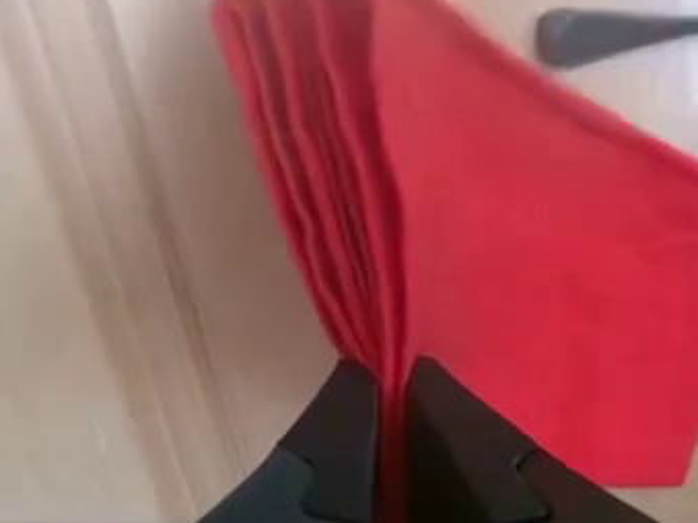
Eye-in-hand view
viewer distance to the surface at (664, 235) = 22.1 cm
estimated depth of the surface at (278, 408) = 16.8 cm
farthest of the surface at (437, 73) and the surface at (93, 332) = the surface at (437, 73)
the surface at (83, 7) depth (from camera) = 13.5 cm
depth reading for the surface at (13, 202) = 13.2 cm
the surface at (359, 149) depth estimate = 13.7 cm
